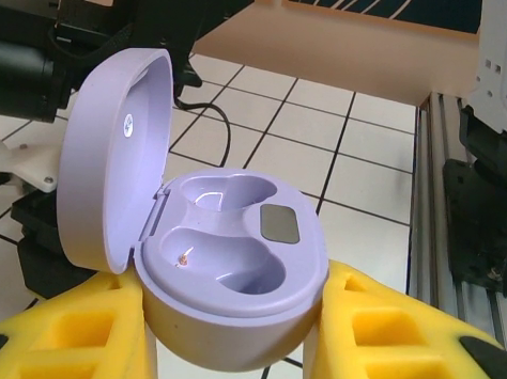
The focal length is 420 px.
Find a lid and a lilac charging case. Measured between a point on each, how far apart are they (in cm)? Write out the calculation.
Lid: at (108, 119), depth ~ 6.7 cm
Lilac charging case: at (225, 246), depth ~ 9.1 cm
Difference in the image plane ~ 3.2 cm
Depth difference = 9.1 - 6.7 = 2.4 cm
Total distance = sqrt(difference in the image plane**2 + depth difference**2) = sqrt(3.2**2 + 2.4**2) = 4.0 cm
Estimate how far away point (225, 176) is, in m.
0.118
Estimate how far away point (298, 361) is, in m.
0.332
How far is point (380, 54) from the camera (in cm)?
73.5
